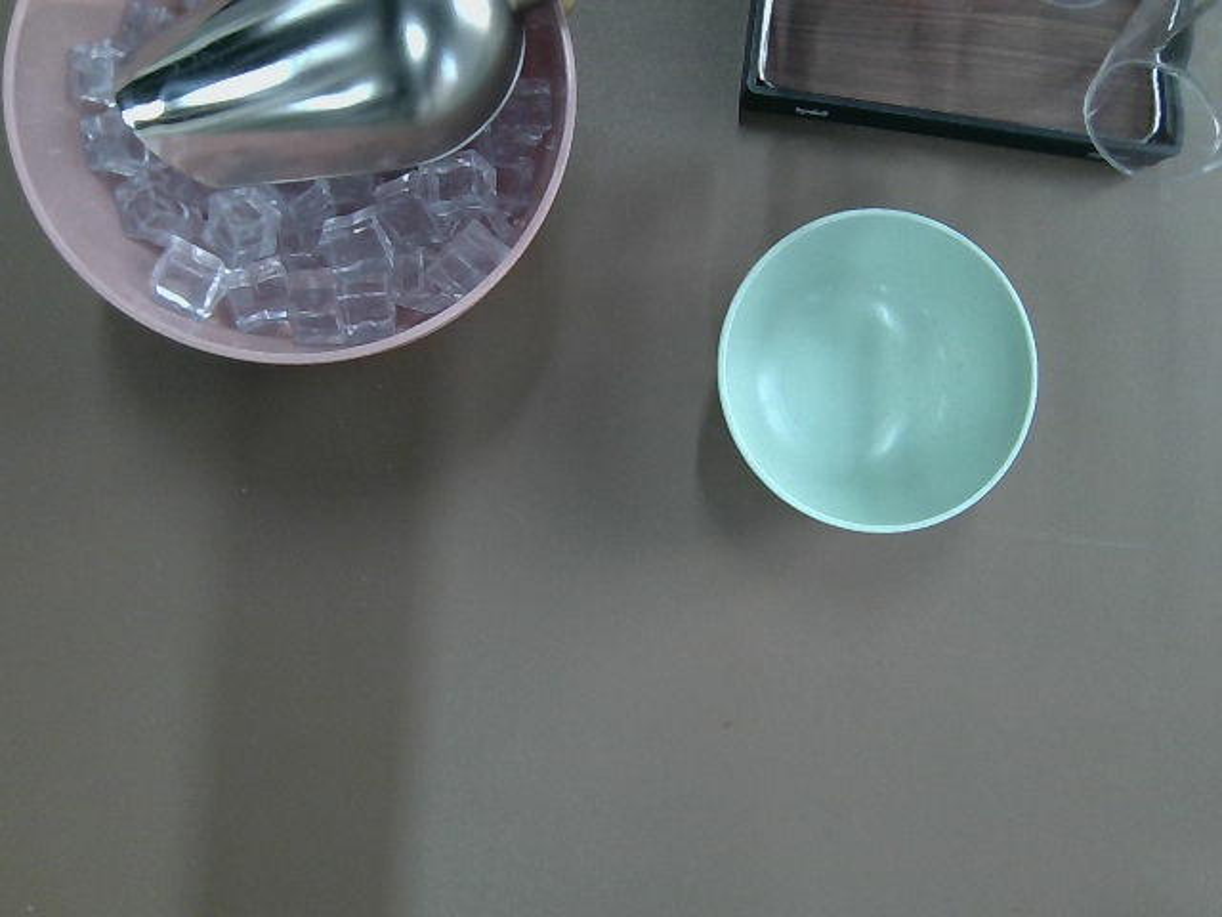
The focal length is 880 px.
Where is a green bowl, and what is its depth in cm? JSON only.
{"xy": [875, 358], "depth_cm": 41.2}
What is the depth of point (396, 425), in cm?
40.2
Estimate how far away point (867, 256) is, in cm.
38.7
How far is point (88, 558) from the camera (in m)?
0.389
